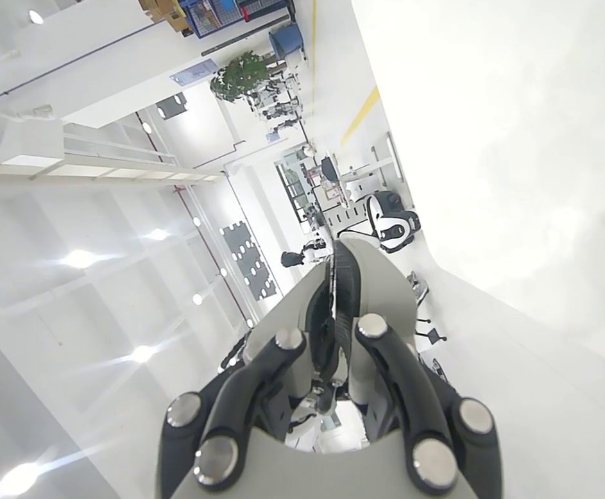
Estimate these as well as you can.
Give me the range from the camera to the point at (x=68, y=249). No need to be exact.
504 cm
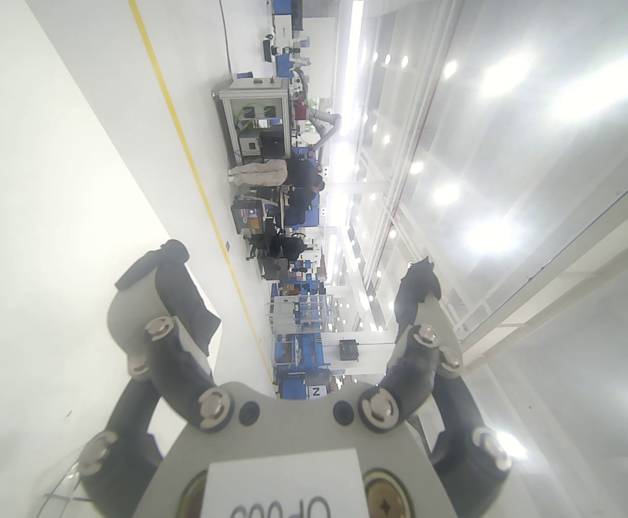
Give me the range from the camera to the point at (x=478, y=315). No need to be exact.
416 cm
